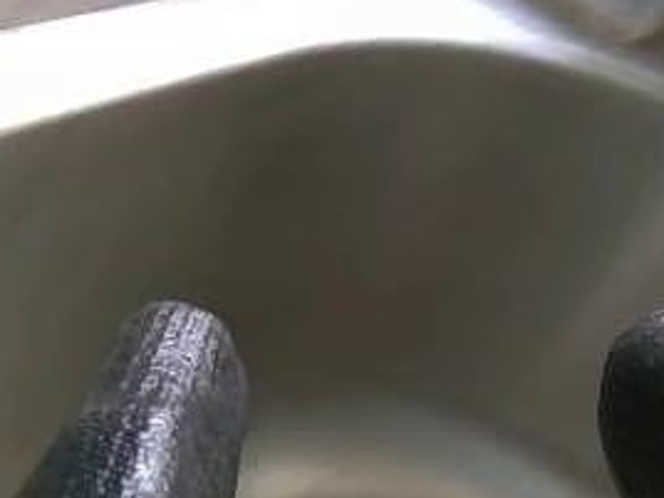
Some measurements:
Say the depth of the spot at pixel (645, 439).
approximately 3.6 inches

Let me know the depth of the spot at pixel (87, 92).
approximately 9.2 inches

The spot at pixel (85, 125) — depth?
approximately 9.3 inches

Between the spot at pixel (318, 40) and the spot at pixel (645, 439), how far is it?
approximately 8.5 inches

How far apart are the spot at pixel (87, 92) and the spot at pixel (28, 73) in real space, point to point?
approximately 0.5 inches

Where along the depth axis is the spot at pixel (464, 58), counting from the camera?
approximately 12.8 inches

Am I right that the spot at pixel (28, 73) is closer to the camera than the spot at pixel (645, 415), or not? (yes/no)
no

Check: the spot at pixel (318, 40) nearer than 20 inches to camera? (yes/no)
yes

